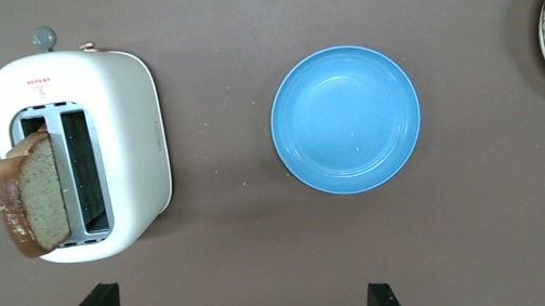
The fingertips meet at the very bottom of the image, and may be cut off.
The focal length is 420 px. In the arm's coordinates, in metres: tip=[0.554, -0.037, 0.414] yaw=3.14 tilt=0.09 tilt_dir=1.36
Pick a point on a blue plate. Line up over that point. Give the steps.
Blue plate: pixel (346, 106)
Where the gripper would land: (269, 126)
Gap right in the picture ≈ 0.105 m
Gap up in the picture ≈ 0.022 m
Picture right, in the arm's axes = (cos(yaw), sin(yaw)) = (cos(3.14), sin(3.14)) = (-1.000, 0.002)
Picture up, in the arm's axes = (-sin(yaw), cos(yaw)) = (-0.002, -1.000)
Move = gap right * picture right + gap up * picture up = 0.105 * (-1.000, 0.002) + 0.022 * (-0.002, -1.000) = (-0.105, -0.022) m
Target = tip + move = (0.554, -0.037) + (-0.105, -0.022) = (0.449, -0.059) m
Length of the move = sqrt((-0.105)^2 + (-0.022)^2) = 0.107 m
Lined up before the move (within 0.02 m)? 0.107 >= 0.02, so no
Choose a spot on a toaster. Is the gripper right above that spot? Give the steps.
Toaster: pixel (93, 96)
Where the gripper would land: (269, 126)
Gap right in the picture ≈ -0.172 m
Gap up in the picture ≈ 0.056 m
Picture right, in the arm's axes = (cos(yaw), sin(yaw)) = (cos(3.14), sin(3.14)) = (-1.000, 0.002)
Picture up, in the arm's axes = (-sin(yaw), cos(yaw)) = (-0.002, -1.000)
Move = gap right * picture right + gap up * picture up = -0.172 * (-1.000, 0.002) + 0.056 * (-0.002, -1.000) = (0.172, -0.056) m
Target = tip + move = (0.554, -0.037) + (0.172, -0.056) = (0.726, -0.093) m
Length of the move = sqrt(0.172^2 + (-0.056)^2) = 0.181 m
Lined up (within 0.02 m)? 0.181 >= 0.02, so no
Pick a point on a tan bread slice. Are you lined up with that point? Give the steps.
Tan bread slice: pixel (26, 180)
Where the gripper would land: (269, 126)
Gap right in the picture ≈ -0.214 m
Gap up in the picture ≈ -0.012 m
Picture right, in the arm's axes = (cos(yaw), sin(yaw)) = (cos(3.14), sin(3.14)) = (-1.000, 0.002)
Picture up, in the arm's axes = (-sin(yaw), cos(yaw)) = (-0.002, -1.000)
Move = gap right * picture right + gap up * picture up = -0.214 * (-1.000, 0.002) + (-0.012) * (-0.002, -1.000) = (0.214, 0.012) m
Target = tip + move = (0.554, -0.037) + (0.214, 0.012) = (0.768, -0.025) m
Length of the move = sqrt(0.214^2 + 0.012^2) = 0.214 m
Lined up (within 0.02 m)? 0.214 >= 0.02, so no
